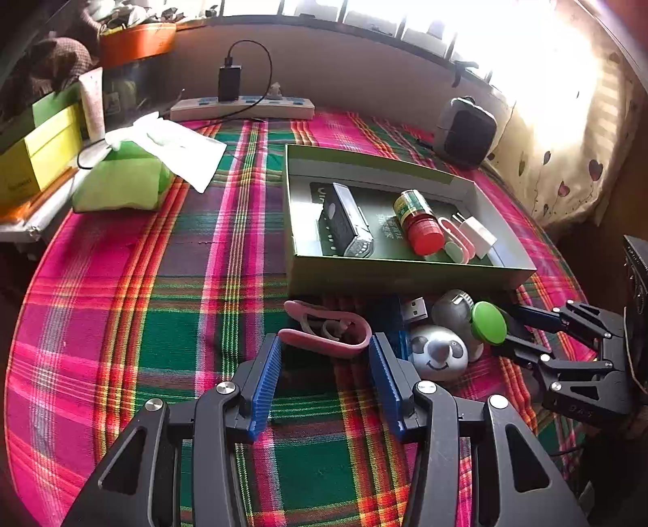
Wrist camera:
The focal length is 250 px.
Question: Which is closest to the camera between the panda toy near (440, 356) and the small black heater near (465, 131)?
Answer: panda toy

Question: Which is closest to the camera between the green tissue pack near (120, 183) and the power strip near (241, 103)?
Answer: green tissue pack

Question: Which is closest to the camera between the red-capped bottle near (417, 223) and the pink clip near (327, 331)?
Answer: pink clip

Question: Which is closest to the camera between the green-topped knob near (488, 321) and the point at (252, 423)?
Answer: point at (252, 423)

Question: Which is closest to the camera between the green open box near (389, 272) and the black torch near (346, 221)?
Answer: green open box

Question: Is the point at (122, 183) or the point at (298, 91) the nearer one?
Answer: point at (122, 183)

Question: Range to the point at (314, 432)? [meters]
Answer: 0.109

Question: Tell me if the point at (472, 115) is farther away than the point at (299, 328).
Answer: Yes

